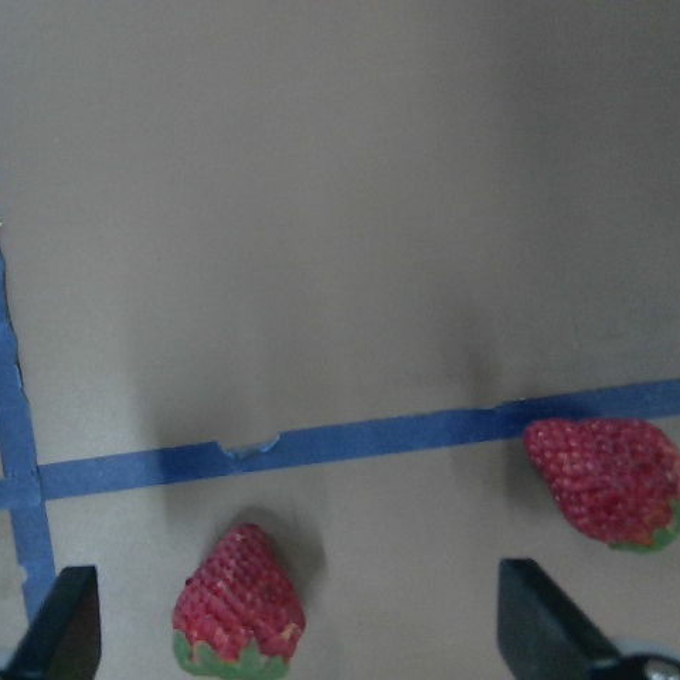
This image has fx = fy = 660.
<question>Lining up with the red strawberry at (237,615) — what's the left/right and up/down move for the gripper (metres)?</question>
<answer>Left 0.014 m, down 0.005 m.</answer>
